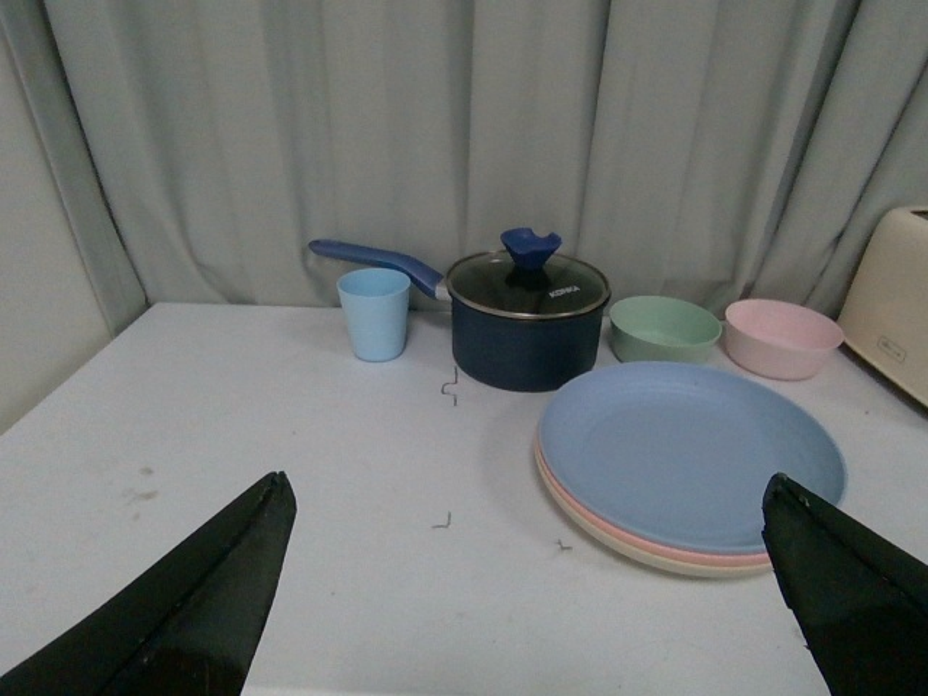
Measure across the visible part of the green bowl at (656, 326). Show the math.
Physical span ≈ 11.6 cm
Opposite edges: (612, 328), (721, 330)
Apparent span = √((721 − 612)² + (330 − 328)²) = 109 px
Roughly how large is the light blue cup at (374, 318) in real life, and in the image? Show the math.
Physical span ≈ 10.2 cm
Opposite edges: (374, 268), (374, 361)
Apparent span = 361 − 268 = 93 px
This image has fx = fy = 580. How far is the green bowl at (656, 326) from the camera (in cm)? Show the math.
Depth = focal length × physical span ÷ apparent span = 580 × 11.6 ÷ 109 = 61.7 cm
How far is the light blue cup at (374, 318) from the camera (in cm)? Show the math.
Depth = focal length × physical span ÷ apparent span = 580 × 10.2 ÷ 93 = 63.6 cm
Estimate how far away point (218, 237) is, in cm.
67.9
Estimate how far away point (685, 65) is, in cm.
54.3
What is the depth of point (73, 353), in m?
0.616
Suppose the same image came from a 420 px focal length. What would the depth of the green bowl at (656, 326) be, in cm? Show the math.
Depth = focal length × physical span ÷ apparent span = 420 × 11.6 ÷ 109 = 44.7 cm
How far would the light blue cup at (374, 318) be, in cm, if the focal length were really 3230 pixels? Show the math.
Depth = focal length × physical span ÷ apparent span = 3230 × 10.2 ÷ 93 = 354.3 cm
